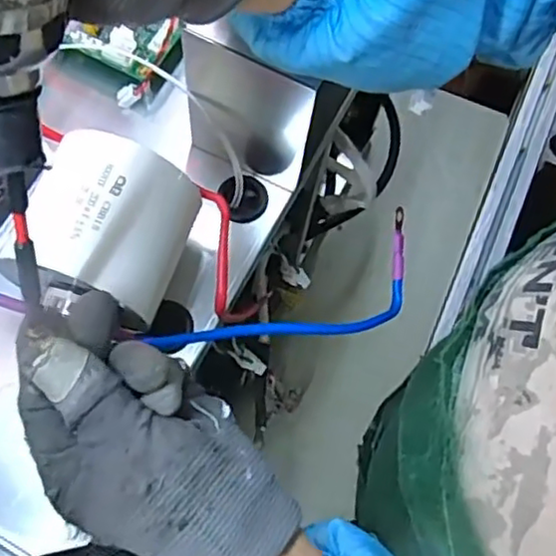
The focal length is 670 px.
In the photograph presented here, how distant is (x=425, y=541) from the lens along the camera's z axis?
268 millimetres

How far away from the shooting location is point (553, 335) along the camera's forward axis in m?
0.253

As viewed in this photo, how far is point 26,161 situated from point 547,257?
0.667 feet

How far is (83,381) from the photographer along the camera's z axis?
264 mm

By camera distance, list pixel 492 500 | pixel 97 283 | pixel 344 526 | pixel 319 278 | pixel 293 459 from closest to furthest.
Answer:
pixel 492 500
pixel 97 283
pixel 344 526
pixel 293 459
pixel 319 278

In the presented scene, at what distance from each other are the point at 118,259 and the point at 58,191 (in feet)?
0.133

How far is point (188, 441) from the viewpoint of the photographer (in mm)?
273

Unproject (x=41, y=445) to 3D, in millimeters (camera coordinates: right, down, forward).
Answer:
(-99, 70, 278)

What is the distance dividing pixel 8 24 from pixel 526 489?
0.216 metres

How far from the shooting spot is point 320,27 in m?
0.249

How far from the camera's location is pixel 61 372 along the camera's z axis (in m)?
0.262

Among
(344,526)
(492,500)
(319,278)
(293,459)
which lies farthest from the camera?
(319,278)

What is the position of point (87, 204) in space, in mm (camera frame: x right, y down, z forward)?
(-86, -33, 295)

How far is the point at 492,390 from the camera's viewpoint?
26.5cm

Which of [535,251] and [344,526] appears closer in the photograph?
[535,251]

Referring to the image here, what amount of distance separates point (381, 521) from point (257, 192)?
7.56 inches

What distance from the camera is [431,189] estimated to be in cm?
79.9

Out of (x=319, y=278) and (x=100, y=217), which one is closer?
(x=100, y=217)

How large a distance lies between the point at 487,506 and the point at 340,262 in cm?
51.3

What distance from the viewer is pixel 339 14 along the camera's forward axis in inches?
9.53

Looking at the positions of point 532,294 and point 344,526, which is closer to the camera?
point 532,294

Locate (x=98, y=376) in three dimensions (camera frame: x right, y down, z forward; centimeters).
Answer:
(-7.2, 3.9, 26.7)

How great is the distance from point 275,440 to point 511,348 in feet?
1.368
